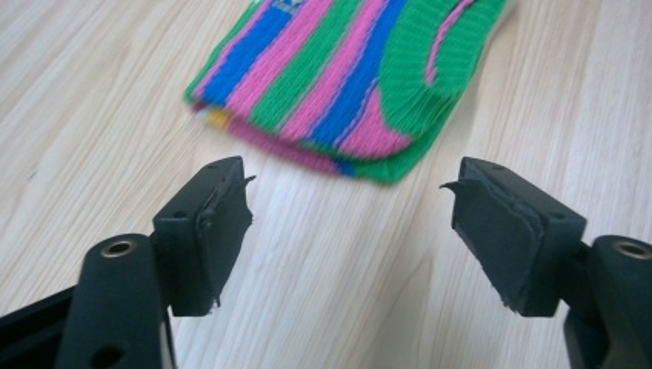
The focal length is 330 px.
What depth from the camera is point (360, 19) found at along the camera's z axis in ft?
0.58

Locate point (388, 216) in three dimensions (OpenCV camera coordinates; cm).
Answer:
(2.8, 1.4, 15.2)

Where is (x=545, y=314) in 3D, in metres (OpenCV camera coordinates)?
(0.051, 0.030, 0.078)

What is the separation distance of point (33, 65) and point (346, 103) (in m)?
0.24

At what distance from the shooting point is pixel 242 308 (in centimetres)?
14.7

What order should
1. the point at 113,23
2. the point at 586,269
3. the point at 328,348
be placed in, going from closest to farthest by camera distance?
the point at 586,269 → the point at 328,348 → the point at 113,23

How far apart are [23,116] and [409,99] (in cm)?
25.3

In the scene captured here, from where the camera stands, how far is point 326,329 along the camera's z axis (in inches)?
5.43

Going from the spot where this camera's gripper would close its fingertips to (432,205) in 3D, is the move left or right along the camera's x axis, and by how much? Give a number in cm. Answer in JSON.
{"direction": "right", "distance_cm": 3.8}

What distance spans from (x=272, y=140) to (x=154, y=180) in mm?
70

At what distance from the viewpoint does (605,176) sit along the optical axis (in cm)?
14.2

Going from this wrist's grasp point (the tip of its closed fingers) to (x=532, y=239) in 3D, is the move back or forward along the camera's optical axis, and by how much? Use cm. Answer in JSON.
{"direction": "back", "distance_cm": 3.9}

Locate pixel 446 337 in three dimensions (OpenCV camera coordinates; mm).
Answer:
(47, 60, 130)

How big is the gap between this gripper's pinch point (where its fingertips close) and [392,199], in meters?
0.05

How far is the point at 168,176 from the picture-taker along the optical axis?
183 mm

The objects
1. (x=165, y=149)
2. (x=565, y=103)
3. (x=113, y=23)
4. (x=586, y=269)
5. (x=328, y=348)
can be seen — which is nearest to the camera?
(x=586, y=269)

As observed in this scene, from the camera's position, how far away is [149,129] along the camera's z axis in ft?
0.65

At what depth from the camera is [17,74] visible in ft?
0.80

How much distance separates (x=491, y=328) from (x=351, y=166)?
3.51 inches

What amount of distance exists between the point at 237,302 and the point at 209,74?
0.363 ft

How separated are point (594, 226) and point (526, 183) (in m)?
0.08

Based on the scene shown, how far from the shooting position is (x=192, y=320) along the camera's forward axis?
14.9 centimetres

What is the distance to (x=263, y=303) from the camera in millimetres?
146

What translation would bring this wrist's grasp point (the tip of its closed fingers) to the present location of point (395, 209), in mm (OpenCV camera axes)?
(22, 9, 41)

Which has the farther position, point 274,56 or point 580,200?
point 274,56

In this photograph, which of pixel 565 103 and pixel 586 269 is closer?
pixel 586 269
